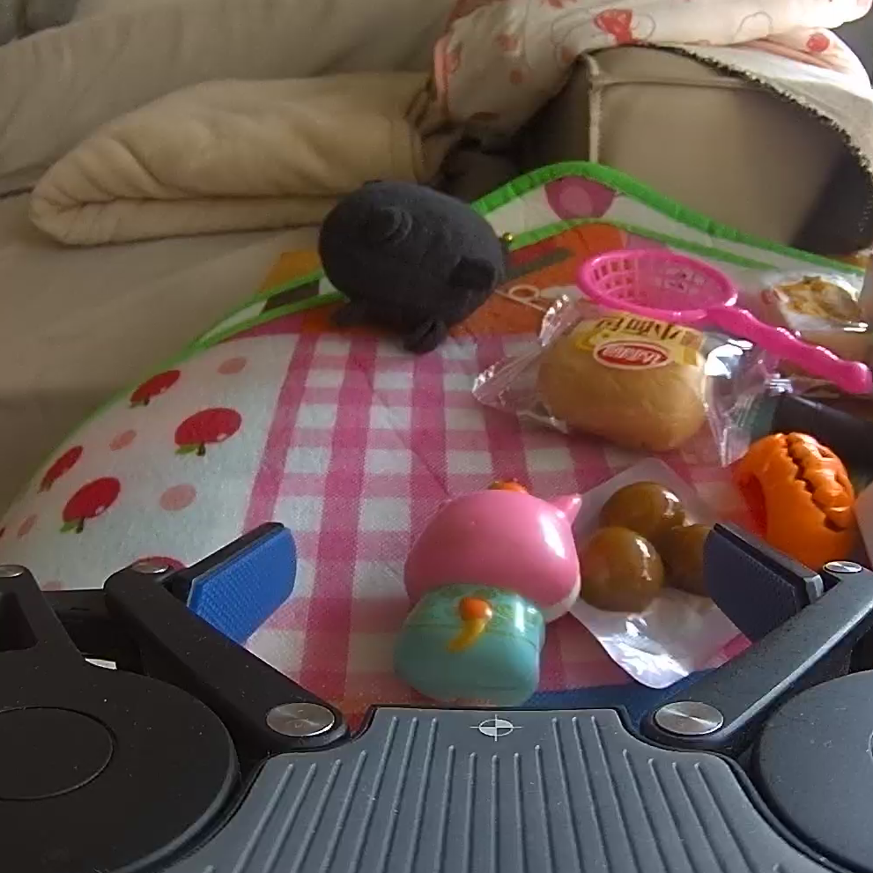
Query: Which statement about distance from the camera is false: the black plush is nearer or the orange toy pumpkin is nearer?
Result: The black plush is nearer.
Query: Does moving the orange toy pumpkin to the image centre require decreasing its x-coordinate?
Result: Yes.
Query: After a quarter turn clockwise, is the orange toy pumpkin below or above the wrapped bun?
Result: Below.
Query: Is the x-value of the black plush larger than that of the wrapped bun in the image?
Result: No.
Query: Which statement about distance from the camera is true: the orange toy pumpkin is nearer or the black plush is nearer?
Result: The orange toy pumpkin is nearer.
